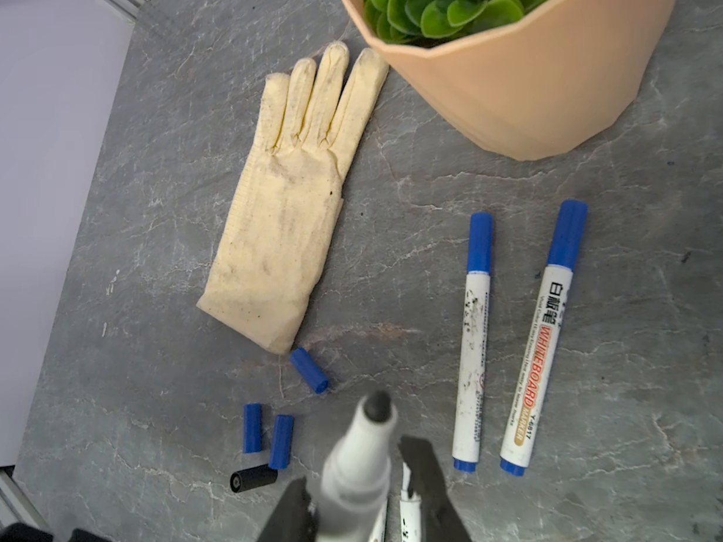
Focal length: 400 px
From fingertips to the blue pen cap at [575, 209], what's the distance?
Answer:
18.1 cm
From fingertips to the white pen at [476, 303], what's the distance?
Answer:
15.2 cm
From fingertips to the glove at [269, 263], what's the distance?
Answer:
26.6 cm
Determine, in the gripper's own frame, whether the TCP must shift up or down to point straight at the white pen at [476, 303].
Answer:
down
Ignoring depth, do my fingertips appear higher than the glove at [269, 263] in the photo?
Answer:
no
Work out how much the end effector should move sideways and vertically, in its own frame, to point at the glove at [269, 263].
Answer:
left by 7.8 cm; down by 5.8 cm
